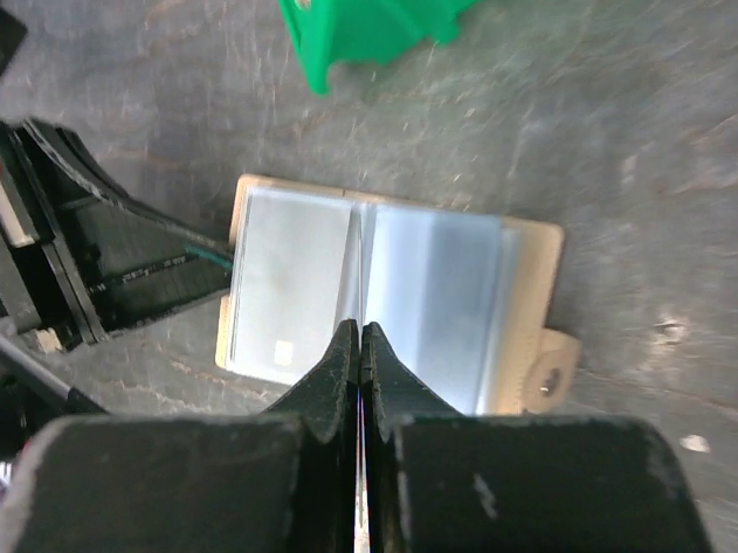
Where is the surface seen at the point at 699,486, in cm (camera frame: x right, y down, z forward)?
(12.2, 7.7, 16.7)

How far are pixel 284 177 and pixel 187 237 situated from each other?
5.8cm

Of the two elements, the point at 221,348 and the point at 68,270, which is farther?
the point at 221,348

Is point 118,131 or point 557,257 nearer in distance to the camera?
point 557,257

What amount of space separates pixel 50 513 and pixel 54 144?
212 mm

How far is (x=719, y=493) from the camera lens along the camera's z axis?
0.165 metres

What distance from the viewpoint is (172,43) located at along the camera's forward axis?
0.880 ft

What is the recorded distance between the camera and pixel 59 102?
1.055 ft

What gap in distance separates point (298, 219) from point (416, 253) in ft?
0.197

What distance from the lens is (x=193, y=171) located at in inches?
10.54

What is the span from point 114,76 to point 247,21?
113mm

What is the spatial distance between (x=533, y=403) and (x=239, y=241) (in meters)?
0.154

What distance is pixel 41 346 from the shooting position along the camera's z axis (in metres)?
0.187

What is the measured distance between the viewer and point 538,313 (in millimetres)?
184

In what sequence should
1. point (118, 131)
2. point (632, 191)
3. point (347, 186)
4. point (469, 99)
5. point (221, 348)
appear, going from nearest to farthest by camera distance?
1. point (632, 191)
2. point (469, 99)
3. point (347, 186)
4. point (221, 348)
5. point (118, 131)

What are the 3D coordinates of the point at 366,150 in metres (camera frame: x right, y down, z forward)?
(-0.001, -0.060, 0.217)

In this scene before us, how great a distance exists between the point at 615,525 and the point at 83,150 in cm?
26.4

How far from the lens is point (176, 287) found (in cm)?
22.3

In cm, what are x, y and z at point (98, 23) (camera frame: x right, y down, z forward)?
(-17.7, -16.5, 29.6)

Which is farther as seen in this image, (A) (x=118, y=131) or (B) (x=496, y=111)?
(A) (x=118, y=131)

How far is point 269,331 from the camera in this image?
0.227 m

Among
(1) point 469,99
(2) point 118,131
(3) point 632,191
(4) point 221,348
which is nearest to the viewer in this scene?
(3) point 632,191

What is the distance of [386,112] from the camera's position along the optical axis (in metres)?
0.212
